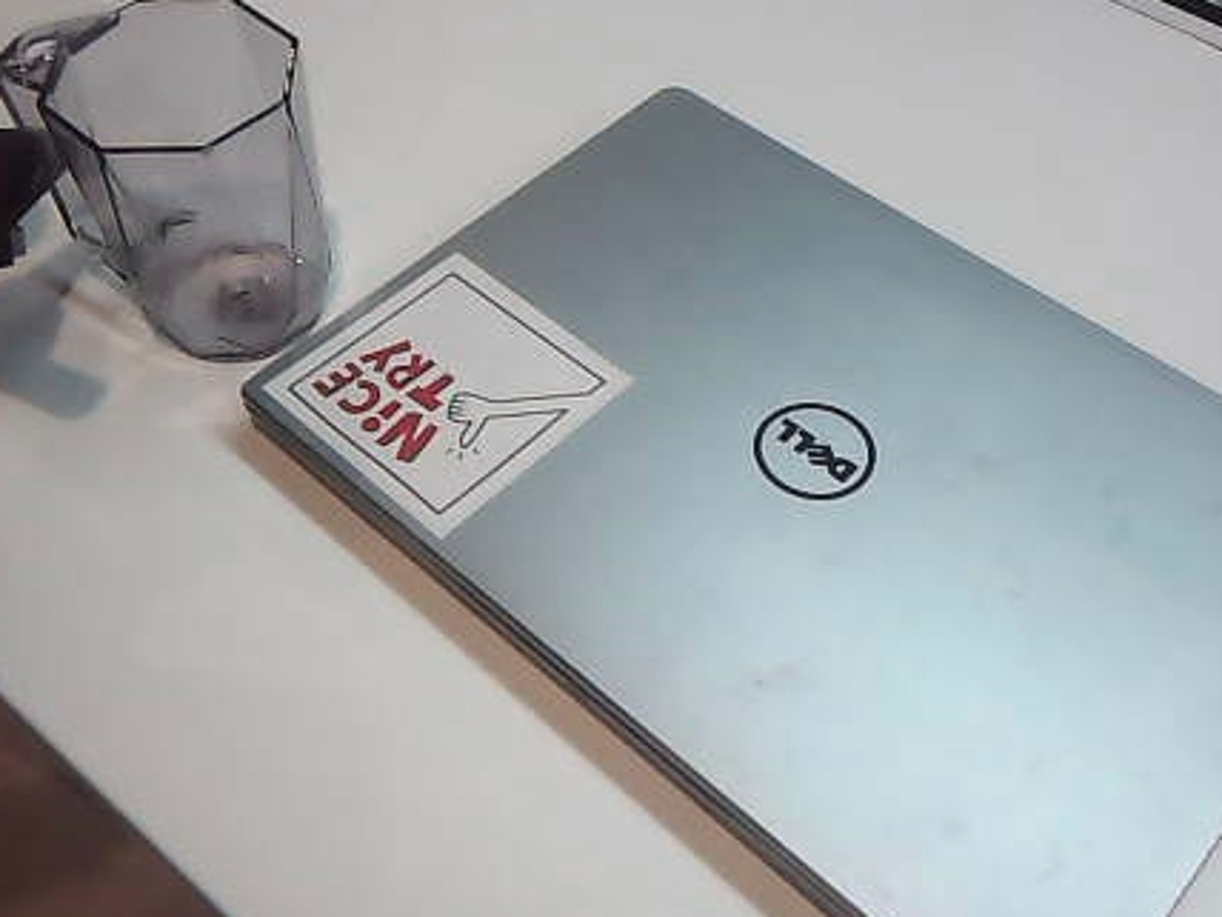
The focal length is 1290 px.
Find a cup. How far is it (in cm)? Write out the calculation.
Pixel: (167, 98)
Opposite edges: (129, 3), (223, 359)
Span in the image = sqrt((223 - 129)**2 + (359 - 3)**2) = 368 px
Real span ~ 12.2 cm
Distance = focal length * real span / span in the image = 1290 * 12.2 / 368 = 42.8 cm
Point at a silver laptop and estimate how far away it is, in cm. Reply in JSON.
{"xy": [960, 598], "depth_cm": 39.7}
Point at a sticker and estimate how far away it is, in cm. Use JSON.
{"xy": [461, 384], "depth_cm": 44.3}
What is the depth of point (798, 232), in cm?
48.7
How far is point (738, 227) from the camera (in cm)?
48.9
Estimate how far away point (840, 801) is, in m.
0.359
